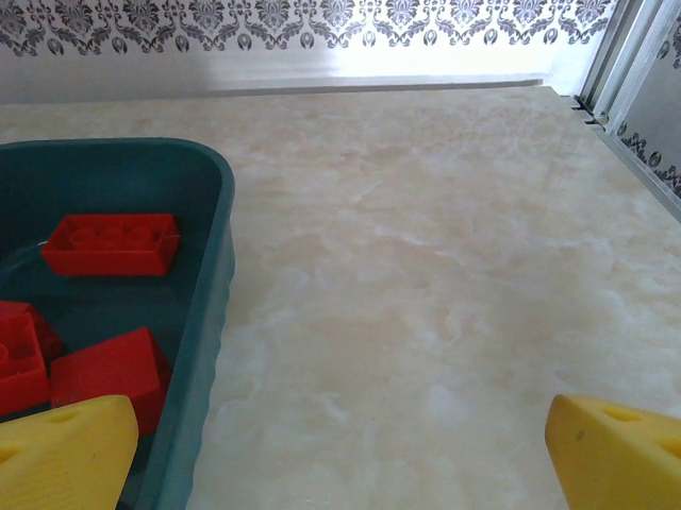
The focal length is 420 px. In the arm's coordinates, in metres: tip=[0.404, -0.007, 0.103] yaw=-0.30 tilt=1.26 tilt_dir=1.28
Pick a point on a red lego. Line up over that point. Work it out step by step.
Red lego: at (90, 244)
Where the gripper would land: below the picture
Error right in the picture ≈ -0.140 m
Error up in the picture ≈ 0.131 m
Picture right, in the arm's axes = (cos(yaw), sin(yaw)) = (cos(-0.30), sin(-0.30)) = (0.955, -0.296)
Picture up, in the arm's axes = (-sin(yaw), cos(yaw)) = (0.296, 0.955)
Move = error right · picture right + error up · picture up = -0.140 · (0.955, -0.296) + 0.131 · (0.296, 0.955) = (-0.095, 0.167) m
New position = tip + move = (0.404, -0.007) + (-0.095, 0.167) = (0.309, 0.160) m
Distance to move = √((-0.095)² + 0.167²) = 0.192 m
Lined up before moving (within 0.02 m)? 0.192 ≥ 0.02, so no
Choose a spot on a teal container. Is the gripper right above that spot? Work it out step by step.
Teal container: at (50, 180)
Where the gripper would land: below the picture
Error right in the picture ≈ -0.163 m
Error up in the picture ≈ 0.157 m
Picture right, in the arm's axes = (cos(yaw), sin(yaw)) = (cos(-0.30), sin(-0.30)) = (0.955, -0.296)
Picture up, in the arm's axes = (-sin(yaw), cos(yaw)) = (0.296, 0.955)
Move = error right · picture right + error up · picture up = -0.163 · (0.955, -0.296) + 0.157 · (0.296, 0.955) = (-0.109, 0.198) m
New position = tip + move = (0.404, -0.007) + (-0.109, 0.198) = (0.295, 0.191) m
Distance to move = √((-0.109)² + 0.198²) = 0.226 m
Lined up (within 0.02 m)? 0.226 ≥ 0.02, so no
